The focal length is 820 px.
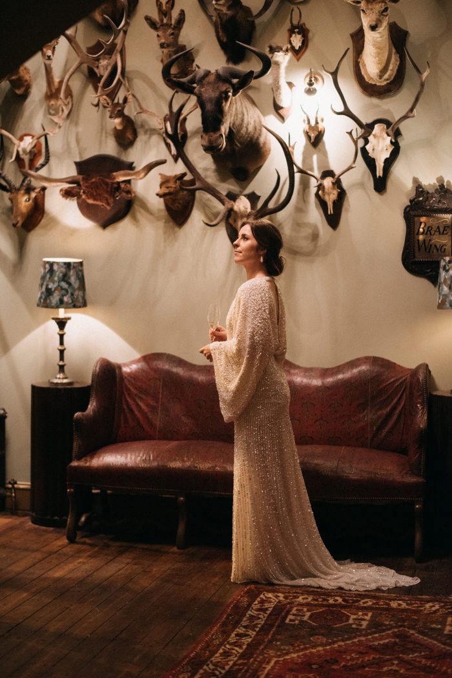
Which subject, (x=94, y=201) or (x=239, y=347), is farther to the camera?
(x=94, y=201)

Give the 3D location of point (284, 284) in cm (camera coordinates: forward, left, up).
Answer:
(535, -38, 36)

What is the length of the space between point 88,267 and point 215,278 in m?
0.93

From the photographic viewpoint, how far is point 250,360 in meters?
4.05

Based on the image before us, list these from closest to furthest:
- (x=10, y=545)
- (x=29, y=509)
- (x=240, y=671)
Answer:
(x=240, y=671) < (x=10, y=545) < (x=29, y=509)

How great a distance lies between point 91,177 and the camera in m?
5.50

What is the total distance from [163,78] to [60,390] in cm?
210

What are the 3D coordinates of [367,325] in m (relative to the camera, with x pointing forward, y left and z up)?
(5.22, -0.90, 0.09)

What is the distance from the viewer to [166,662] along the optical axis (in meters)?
3.17

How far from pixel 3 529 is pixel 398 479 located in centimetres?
250

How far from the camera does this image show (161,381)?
5.38 metres

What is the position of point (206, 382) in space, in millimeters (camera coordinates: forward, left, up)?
(5277, 123, -283)

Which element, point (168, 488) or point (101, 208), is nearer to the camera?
point (168, 488)

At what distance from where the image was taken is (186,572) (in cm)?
431

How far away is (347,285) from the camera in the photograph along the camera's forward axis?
5.25m

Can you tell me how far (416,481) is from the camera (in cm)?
443

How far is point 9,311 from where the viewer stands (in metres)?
5.85

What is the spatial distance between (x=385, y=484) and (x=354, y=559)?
1.56 ft

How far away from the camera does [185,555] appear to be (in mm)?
4633

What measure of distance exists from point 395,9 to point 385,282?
1696mm

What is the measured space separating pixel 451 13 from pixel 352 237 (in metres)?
1.47

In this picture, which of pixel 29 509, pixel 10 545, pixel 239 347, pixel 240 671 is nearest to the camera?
pixel 240 671

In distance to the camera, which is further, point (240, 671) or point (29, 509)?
point (29, 509)
